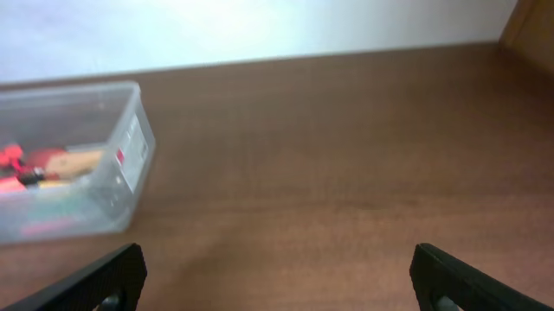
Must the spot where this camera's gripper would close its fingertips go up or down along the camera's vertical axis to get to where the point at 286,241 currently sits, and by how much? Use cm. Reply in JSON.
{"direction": "down", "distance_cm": 6.0}

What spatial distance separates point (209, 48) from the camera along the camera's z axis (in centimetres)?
61.4

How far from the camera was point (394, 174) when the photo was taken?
1.203 ft

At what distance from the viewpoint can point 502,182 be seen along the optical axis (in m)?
0.348

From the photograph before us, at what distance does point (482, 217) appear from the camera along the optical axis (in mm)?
315

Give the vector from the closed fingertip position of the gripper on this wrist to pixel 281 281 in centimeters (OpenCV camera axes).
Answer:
(0.7, 9.1, 18.2)

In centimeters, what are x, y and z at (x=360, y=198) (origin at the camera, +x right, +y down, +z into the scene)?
(10.5, 5.4, 34.3)

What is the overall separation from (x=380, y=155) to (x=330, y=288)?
0.204 meters

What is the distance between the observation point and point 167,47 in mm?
605

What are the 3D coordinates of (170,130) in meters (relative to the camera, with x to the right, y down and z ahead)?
(-0.171, -0.039, 0.459)

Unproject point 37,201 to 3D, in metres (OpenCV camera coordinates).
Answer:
(-0.229, 0.046, 0.269)

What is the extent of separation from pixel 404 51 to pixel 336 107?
27.6 centimetres

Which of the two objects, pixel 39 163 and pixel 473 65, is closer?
pixel 39 163

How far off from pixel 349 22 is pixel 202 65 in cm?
33.2

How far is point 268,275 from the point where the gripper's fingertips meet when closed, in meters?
0.206

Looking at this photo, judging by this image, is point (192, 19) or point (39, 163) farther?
point (192, 19)

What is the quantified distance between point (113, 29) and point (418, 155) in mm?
615

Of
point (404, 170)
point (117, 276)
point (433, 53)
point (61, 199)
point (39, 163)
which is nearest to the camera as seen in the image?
point (117, 276)

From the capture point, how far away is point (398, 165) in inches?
14.92

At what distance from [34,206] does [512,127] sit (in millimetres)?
624

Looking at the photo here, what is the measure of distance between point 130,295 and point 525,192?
1.407 ft

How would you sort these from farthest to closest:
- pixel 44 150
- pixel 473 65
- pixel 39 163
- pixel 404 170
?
pixel 473 65, pixel 44 150, pixel 39 163, pixel 404 170

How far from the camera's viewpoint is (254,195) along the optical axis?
13.93 inches

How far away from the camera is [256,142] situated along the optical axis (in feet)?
1.398

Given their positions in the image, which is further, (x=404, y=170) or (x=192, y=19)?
(x=192, y=19)

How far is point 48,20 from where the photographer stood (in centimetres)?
54.7

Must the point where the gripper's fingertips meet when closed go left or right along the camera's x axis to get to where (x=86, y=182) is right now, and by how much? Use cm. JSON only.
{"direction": "left", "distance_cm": 17.5}
